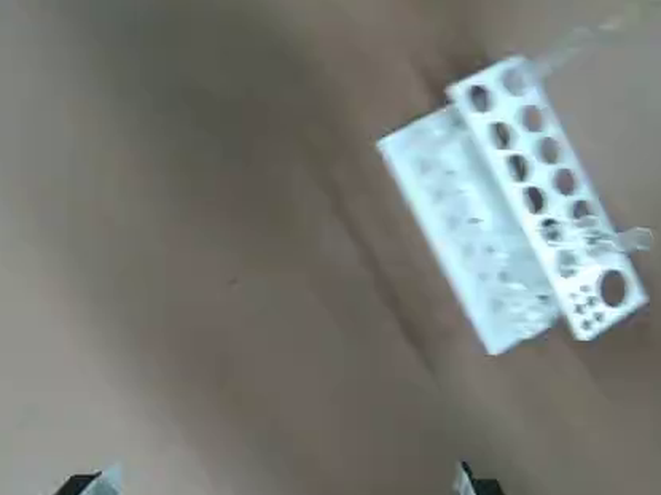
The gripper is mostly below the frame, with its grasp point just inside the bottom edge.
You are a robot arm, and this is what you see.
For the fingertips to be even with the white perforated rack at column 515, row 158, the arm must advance 15.6 inches.
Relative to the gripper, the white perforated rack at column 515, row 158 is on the right.
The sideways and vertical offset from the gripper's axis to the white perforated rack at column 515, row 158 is 6.6 inches to the right and 4.4 inches up.
